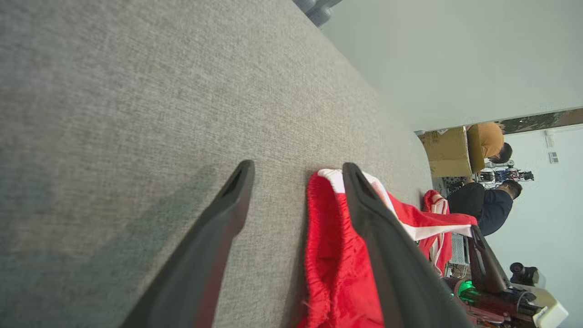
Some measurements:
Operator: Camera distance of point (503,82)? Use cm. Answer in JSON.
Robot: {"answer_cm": 66.0}
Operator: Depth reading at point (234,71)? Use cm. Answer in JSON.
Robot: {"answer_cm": 13.2}
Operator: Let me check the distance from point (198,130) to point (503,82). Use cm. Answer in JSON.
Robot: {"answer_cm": 92.6}
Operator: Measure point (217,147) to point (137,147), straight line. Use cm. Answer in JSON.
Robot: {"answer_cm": 3.7}
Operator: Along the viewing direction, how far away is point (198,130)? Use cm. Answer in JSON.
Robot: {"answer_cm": 11.1}
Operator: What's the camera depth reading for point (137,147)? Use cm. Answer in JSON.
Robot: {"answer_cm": 9.1}
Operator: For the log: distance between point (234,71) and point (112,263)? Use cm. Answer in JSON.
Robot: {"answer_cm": 10.9}
